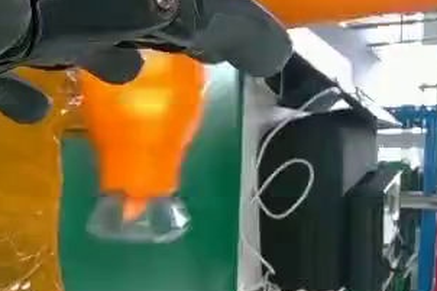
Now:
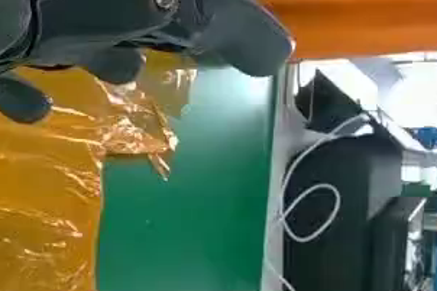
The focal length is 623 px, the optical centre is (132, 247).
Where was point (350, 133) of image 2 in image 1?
[322, 109]
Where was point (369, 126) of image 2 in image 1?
[342, 101]
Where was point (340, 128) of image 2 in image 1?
[311, 102]
